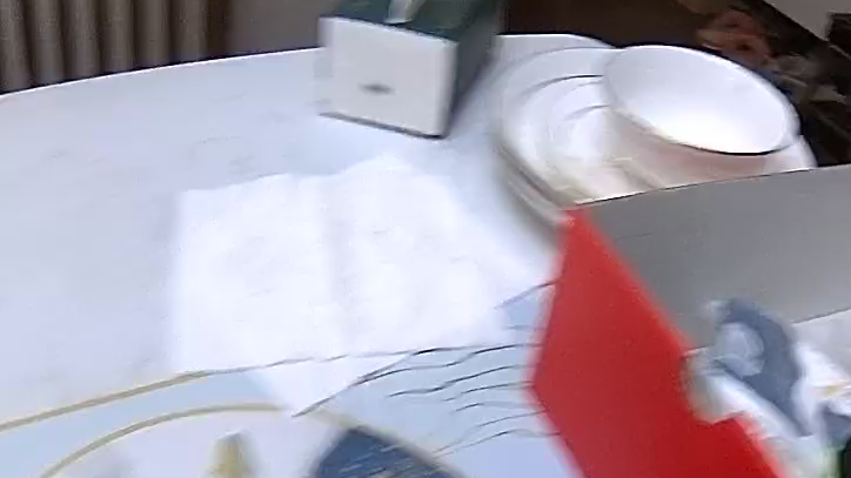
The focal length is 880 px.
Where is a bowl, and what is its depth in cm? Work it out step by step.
Location: (691, 112)
Edge pixels: (604, 90), (790, 144)
Span in pixels = √((790 − 604)² + (144 − 90)²) = 194 px
Physical span ≈ 10.9 cm
Distance = focal length × physical span / span in pixels = 880 × 10.9 / 194 = 49.4 cm
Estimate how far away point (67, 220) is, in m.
0.444
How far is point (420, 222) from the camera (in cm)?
49.2
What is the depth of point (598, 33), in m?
2.545
